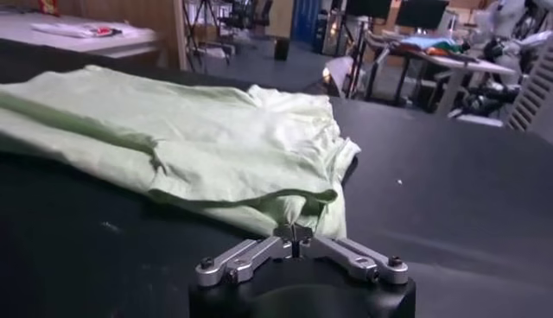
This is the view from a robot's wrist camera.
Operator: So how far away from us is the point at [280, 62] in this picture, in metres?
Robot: Around 4.889 m.
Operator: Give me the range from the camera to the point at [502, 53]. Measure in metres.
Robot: Around 2.054 m.
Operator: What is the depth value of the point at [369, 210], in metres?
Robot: Around 0.293 m.
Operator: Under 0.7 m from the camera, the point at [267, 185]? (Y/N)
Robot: Y.
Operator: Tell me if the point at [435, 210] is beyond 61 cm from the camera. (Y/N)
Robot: N.
